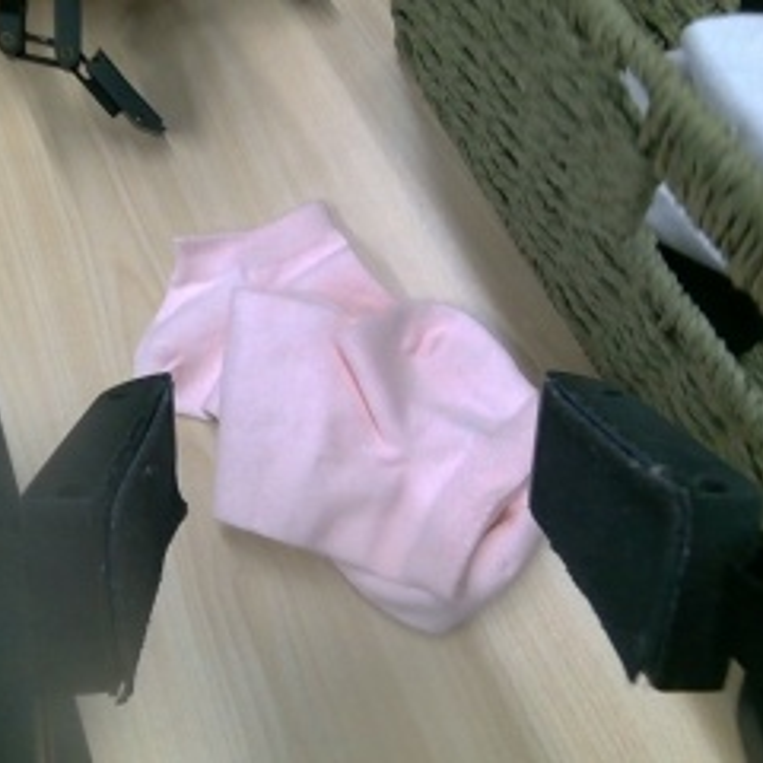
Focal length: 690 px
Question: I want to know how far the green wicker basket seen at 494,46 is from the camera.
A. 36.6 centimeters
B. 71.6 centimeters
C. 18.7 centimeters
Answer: C

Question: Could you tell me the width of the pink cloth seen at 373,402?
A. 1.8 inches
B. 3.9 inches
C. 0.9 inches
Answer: B

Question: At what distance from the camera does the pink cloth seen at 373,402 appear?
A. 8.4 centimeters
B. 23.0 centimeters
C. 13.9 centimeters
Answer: B

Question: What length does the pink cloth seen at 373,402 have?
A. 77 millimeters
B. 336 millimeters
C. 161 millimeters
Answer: C

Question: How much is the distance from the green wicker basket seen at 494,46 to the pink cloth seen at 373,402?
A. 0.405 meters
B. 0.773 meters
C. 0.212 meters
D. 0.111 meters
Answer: D

